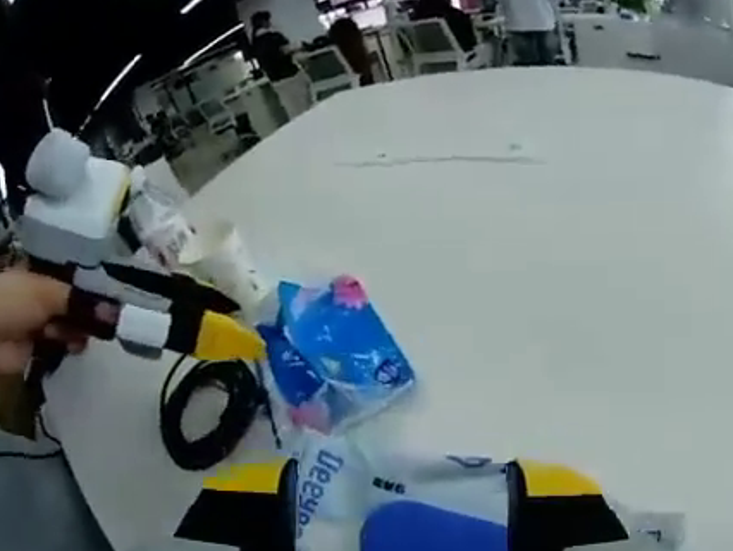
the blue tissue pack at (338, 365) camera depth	25.3 cm
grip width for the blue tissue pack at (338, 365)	9.6 cm
